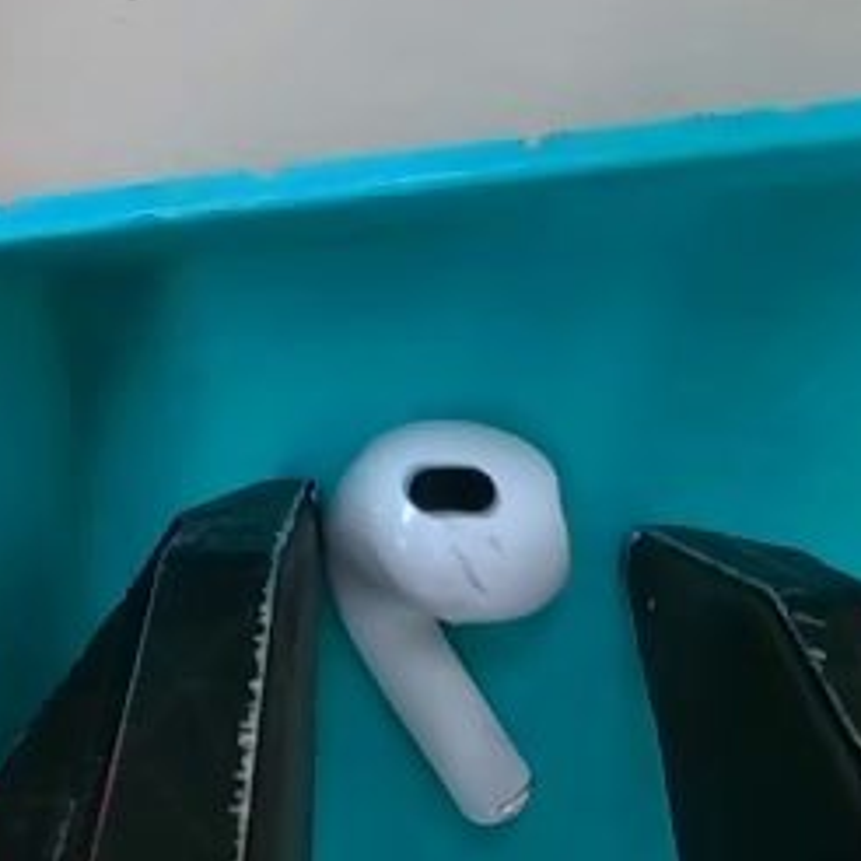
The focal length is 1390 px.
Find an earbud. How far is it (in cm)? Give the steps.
Position in the image: (446, 544)
Edges: (448, 421), (448, 796)
Size in the image = 796 - 421 = 375 px
Actual size ≈ 2.8 cm
Depth = focal length * actual size / size in the image = 1390 * 2.8 / 375 = 10.4 cm
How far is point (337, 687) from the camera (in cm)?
10.6
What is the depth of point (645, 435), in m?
0.103
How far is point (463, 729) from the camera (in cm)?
10.3
